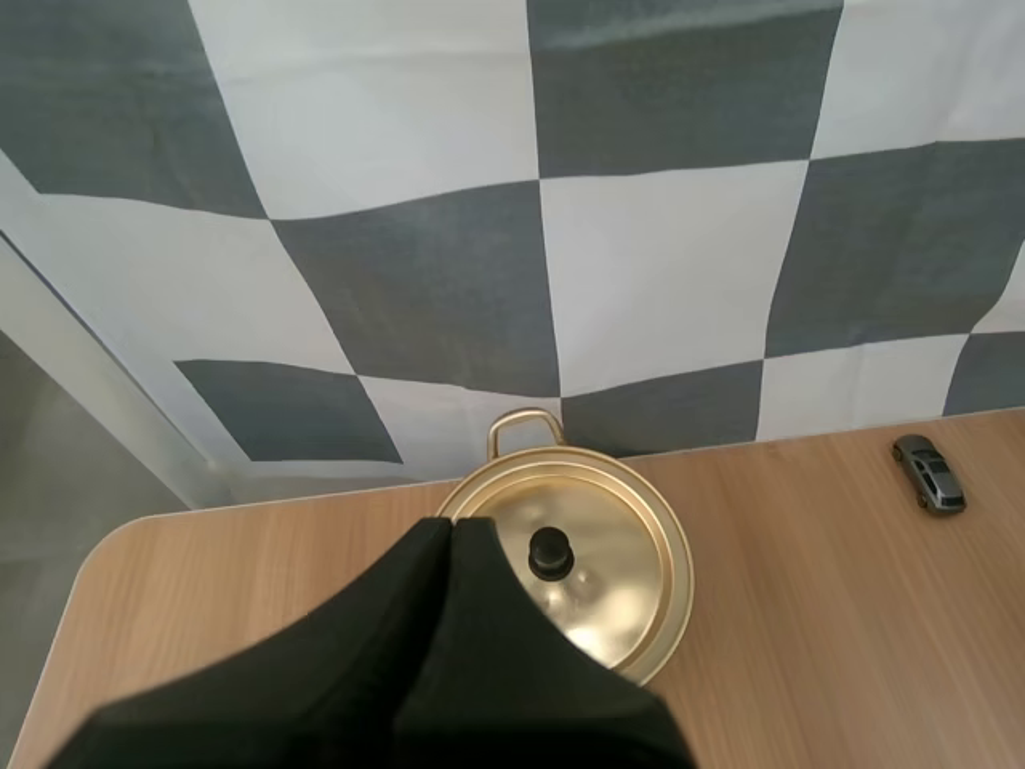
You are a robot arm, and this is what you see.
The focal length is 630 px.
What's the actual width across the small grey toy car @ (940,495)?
Approximately 2.9 cm
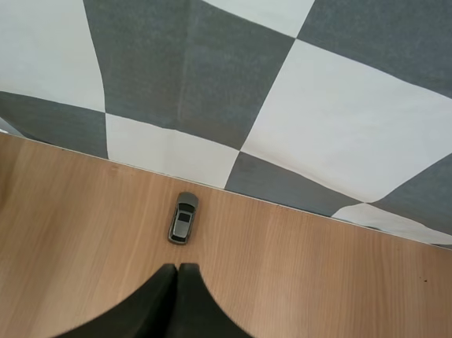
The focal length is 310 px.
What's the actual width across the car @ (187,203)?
Approximately 2.4 cm
